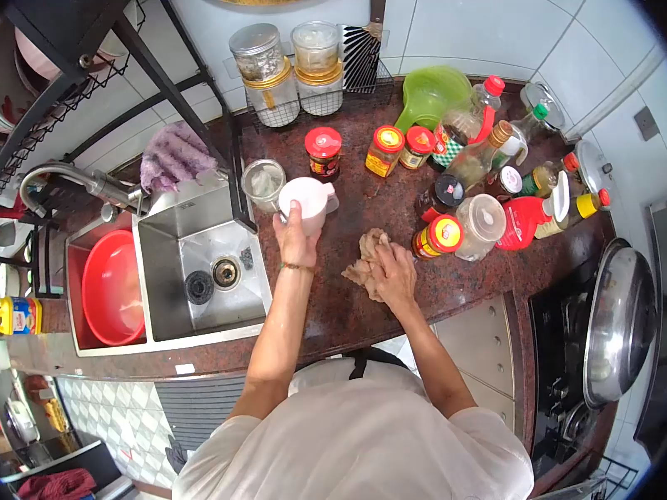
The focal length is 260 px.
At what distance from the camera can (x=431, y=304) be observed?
0.519 meters

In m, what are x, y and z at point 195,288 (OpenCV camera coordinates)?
(-0.432, 0.124, 0.721)

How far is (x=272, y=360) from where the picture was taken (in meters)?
0.362

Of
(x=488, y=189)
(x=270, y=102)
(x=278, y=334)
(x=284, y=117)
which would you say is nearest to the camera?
(x=278, y=334)

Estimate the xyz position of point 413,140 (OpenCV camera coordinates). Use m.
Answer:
(0.168, -0.226, 0.481)

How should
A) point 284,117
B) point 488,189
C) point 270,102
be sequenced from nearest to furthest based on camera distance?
point 270,102
point 284,117
point 488,189

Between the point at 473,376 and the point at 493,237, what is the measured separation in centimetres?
78.0

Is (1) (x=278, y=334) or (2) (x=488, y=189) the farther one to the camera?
(2) (x=488, y=189)

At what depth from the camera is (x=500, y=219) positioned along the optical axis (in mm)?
398

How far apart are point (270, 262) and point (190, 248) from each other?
40.2 cm

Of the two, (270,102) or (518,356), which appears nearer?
(270,102)

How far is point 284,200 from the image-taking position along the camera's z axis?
1.473ft

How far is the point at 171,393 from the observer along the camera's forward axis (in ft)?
3.895

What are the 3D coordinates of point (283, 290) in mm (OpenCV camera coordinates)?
(-77, 63, 389)

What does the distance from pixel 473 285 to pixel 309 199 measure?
41.0cm

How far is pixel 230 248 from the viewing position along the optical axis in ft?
2.474

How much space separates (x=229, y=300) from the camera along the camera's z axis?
0.726m

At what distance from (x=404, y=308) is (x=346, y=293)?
13.0 cm

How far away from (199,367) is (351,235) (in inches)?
18.06

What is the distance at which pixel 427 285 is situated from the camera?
20.61 inches

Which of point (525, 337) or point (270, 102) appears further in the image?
point (525, 337)

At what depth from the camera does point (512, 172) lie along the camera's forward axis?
47.9 cm

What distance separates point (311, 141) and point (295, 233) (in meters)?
0.170
